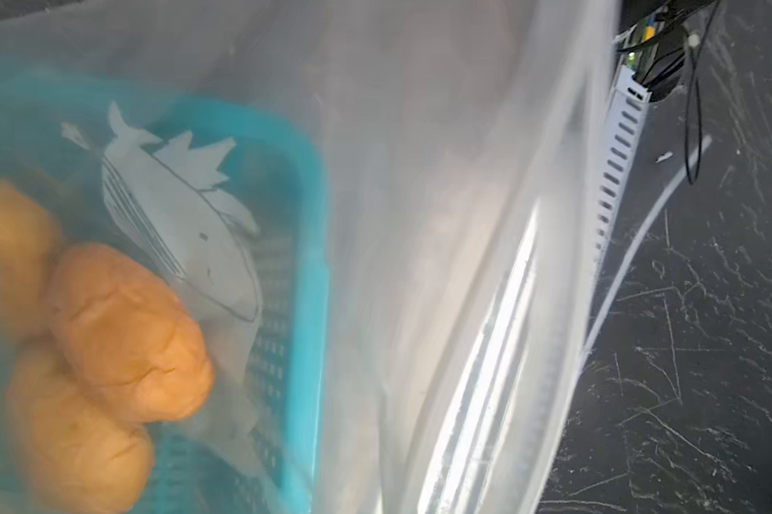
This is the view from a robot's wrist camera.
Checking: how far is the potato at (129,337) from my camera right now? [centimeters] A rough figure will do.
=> 21 centimeters
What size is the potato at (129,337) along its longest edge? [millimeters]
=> 92 millimeters
